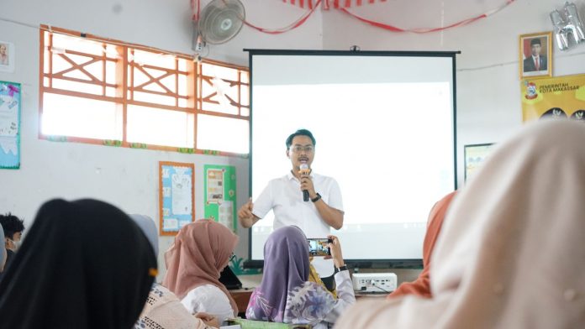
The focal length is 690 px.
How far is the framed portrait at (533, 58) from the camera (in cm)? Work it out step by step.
Endpoints: (535, 32), (535, 76)
Physical size: about 32.7 cm
Size in the image = 76 - 32 = 44 px
Depth = focal length * physical size / size in the image = 690 * 32.7 / 44 = 512.8 cm
